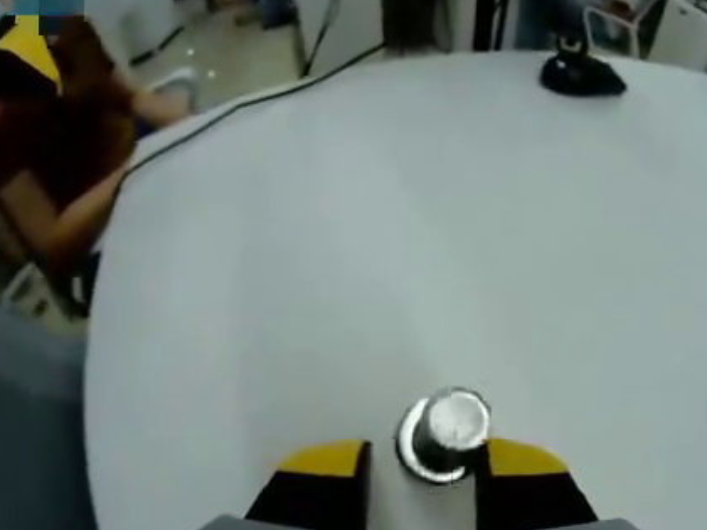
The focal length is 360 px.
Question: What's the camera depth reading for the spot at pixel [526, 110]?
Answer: 26.2 cm

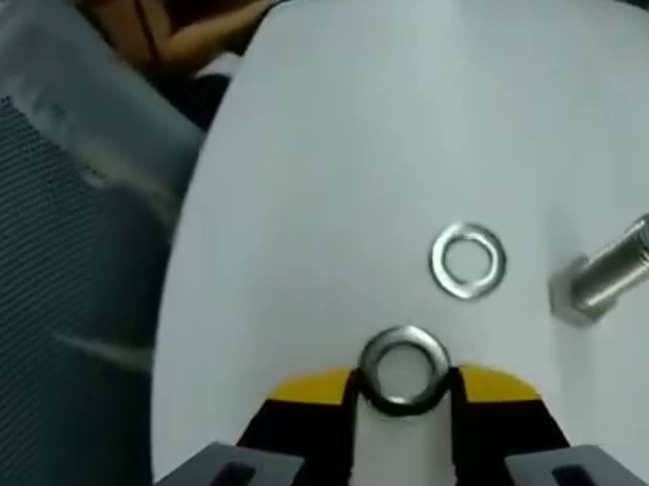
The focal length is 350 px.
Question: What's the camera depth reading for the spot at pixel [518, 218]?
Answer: 14.9 cm

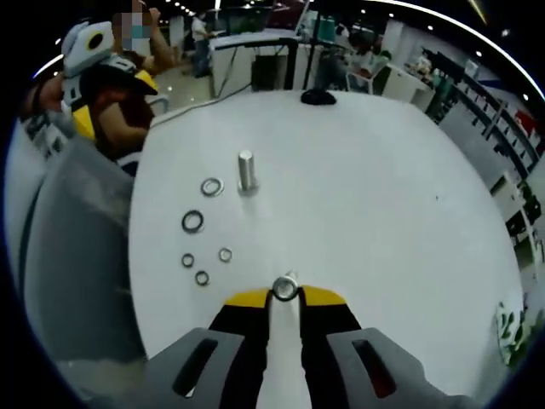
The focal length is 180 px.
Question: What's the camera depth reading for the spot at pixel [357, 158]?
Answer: 32.6 cm

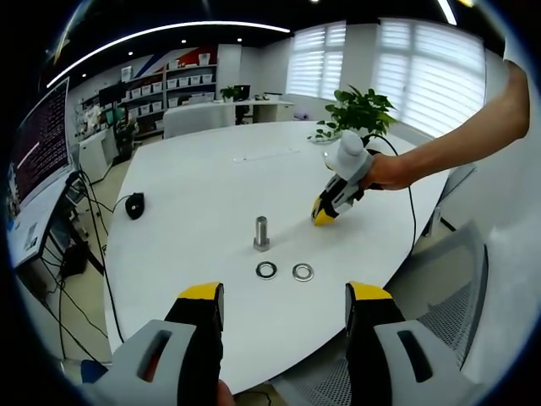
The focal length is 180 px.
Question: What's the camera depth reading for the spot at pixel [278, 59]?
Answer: 351.8 cm

